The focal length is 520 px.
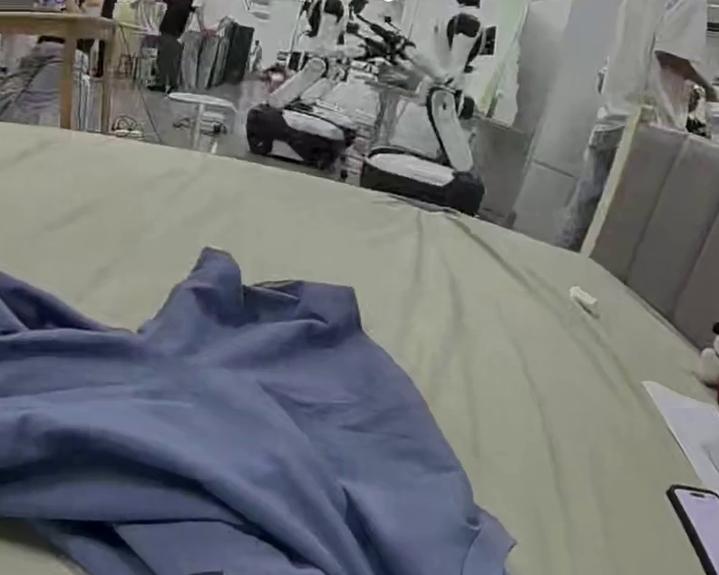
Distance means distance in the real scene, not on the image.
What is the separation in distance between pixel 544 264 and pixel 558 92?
2375 mm

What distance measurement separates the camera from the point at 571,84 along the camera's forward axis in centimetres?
281.4

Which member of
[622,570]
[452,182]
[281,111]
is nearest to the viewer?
[622,570]

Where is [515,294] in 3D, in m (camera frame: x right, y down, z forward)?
(0.211, 0.006, 0.687)

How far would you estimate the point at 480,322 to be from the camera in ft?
1.818

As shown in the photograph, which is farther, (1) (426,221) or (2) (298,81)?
(2) (298,81)

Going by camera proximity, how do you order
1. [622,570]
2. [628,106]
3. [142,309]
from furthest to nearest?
[628,106], [142,309], [622,570]

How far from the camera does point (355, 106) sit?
4.075 m

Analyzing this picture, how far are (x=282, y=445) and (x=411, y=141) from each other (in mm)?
3755

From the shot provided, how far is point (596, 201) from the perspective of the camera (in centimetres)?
177.8

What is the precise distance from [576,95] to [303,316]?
3028 mm

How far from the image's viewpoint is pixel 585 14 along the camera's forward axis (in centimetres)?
265.0

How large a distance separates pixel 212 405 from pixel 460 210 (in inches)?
110.99

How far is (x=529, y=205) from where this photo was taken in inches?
122.26

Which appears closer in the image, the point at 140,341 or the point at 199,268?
the point at 140,341

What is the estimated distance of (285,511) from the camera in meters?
0.181

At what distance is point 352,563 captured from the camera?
0.604ft

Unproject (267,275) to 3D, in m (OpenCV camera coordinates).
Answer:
(-0.089, -0.012, 0.493)

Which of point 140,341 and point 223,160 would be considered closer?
point 140,341

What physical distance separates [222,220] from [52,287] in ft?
0.900

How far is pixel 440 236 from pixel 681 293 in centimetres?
47.4

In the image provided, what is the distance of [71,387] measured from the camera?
234 mm

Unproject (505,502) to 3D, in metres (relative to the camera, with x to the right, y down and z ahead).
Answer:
(0.096, 0.128, 0.297)
